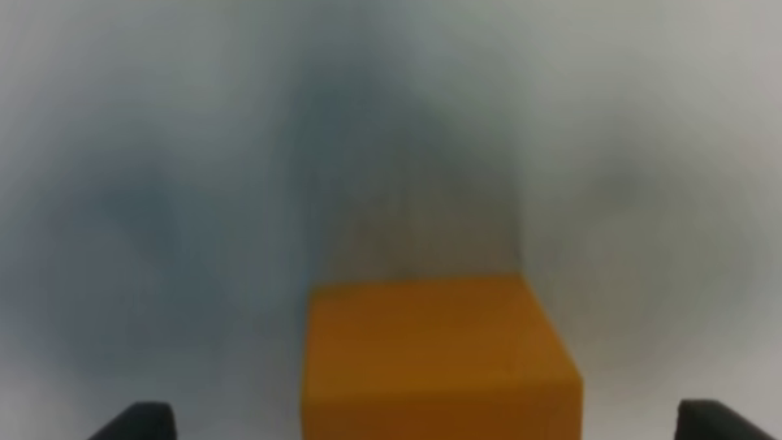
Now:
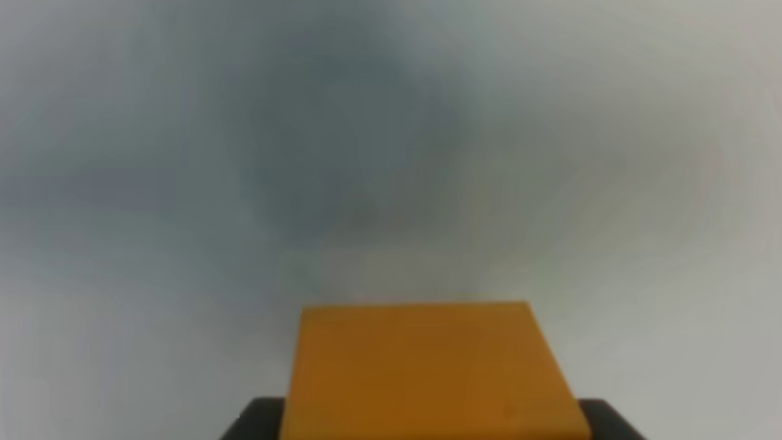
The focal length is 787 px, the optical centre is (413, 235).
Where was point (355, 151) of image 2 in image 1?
[513, 91]
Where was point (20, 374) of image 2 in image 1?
[55, 303]
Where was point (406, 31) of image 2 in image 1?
out of view
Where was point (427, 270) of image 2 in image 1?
[560, 251]
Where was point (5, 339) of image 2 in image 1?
[48, 256]
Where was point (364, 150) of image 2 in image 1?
[524, 91]
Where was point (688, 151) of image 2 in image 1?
out of view
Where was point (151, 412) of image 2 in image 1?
[202, 374]
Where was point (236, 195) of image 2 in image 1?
[363, 122]
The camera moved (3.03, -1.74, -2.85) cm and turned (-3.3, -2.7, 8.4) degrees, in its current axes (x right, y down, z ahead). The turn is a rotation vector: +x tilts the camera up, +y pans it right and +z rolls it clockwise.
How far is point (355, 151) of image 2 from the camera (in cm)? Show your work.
Match in image 1: (513, 91)
Lens distortion: small
With the camera's turn undone = (513, 91) rotated by (3.3, 2.7, -8.4) degrees = (526, 27)
Parallax in x = 526 − 355 = 171 px
Pixels from centre = 526 − 413 = 113 px
Depth = (focal length × move right − pixels from centre × move ahead) / parallax = (787 × 3.03 − 113 × (-2.85)) / 171 = (2384.61 − (-322.05)) / 171 = 2706.66 / 171 = 15.8 cm
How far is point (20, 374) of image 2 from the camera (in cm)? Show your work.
Match in image 1: (55, 303)
Lens distortion: small
With the camera's turn undone = (55, 303) rotated by (3.3, 2.7, -8.4) degrees = (110, 304)
Parallax in x = 110 − 20 = 90 px
Pixels from centre = 110 − 413 = -303 px
Depth = (focal length × move right − pixels from centre × move ahead) / parallax = (787 × 3.03 − (-303) × (-2.85)) / 90 = (2384.61 − 863.55) / 90 = 1521.06 / 90 = 16.9 cm
